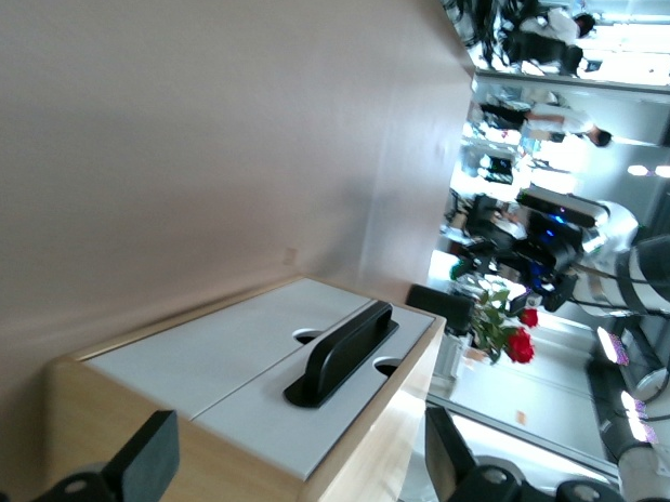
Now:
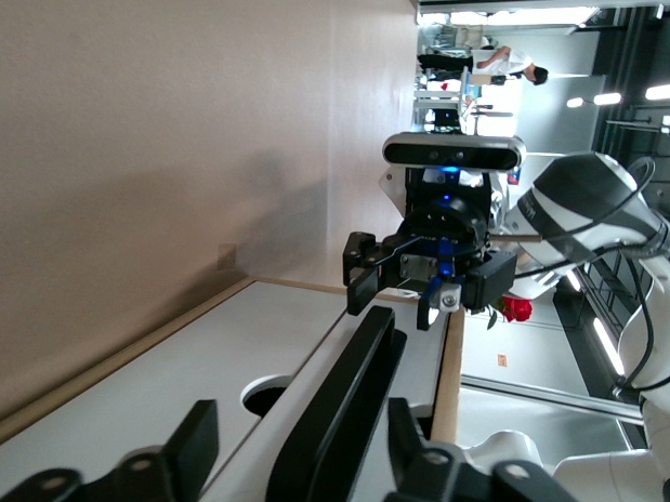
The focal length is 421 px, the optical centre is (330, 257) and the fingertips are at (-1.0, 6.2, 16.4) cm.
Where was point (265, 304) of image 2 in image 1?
[312, 292]
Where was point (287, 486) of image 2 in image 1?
[318, 361]
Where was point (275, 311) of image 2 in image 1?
[318, 297]
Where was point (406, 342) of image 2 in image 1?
[399, 330]
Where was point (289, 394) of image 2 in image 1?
[320, 337]
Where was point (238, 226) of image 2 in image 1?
[300, 237]
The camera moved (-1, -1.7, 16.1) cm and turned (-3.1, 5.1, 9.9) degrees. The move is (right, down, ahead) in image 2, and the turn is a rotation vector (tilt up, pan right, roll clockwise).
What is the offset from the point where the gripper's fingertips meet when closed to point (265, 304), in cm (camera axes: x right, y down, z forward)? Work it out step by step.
In image 1: (312, 292)
Lens distortion: small
With the camera's turn undone = (312, 292) rotated by (3.1, -5.1, -9.9) degrees = (279, 275)
Parallax in y = 275 − 304 = -29 px
Pixels from centre = 275 − 257 = 18 px
Depth = (focal length × move down − pixels from centre × move ahead) / parallax = (421 × (-1.7) − 18 × 16.1) / (-29) = (-715.7 − 289.8) / (-29) = -1005.5 / (-29) = 34.7 cm
Right of the camera = (x − centre x) × depth / focal length = (265 − 330) × 34.7 / 421 = -5.4 cm
Down from the camera = (y − centre y) × depth / focal length = (304 − 257) × 34.7 / 421 = 3.9 cm
From the fingertips = (right, down, depth) − fingertips = (-5.4, 3.9, 34.7) − (-1.0, 6.2, 16.4) = (-4.4, -2.3, 18.3) cm
Is that point where the fingertips would close? no
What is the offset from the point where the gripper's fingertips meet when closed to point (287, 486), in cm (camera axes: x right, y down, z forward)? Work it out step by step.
In image 1: (318, 361)
Lens distortion: small
With the camera's turn undone = (318, 361) rotated by (3.1, -5.1, -9.9) degrees = (297, 341)
Parallax in y = 341 − 486 = -145 px
Pixels from centre = 341 − 257 = 84 px
Depth = (focal length × move down − pixels from centre × move ahead) / parallax = (421 × (-1.7) − 84 × 16.1) / (-145) = (-715.7 − 1352.4) / (-145) = -2068.1 / (-145) = 14.3 cm
Right of the camera = (x − centre x) × depth / focal length = (287 − 330) × 14.3 / 421 = -1.5 cm
Down from the camera = (y − centre y) × depth / focal length = (486 − 257) × 14.3 / 421 = 7.8 cm
From the fingertips = (right, down, depth) − fingertips = (-1.5, 7.8, 14.3) − (-1.0, 6.2, 16.4) = (-0.5, 1.6, -2.1) cm
Is that point where the fingertips would close? maybe
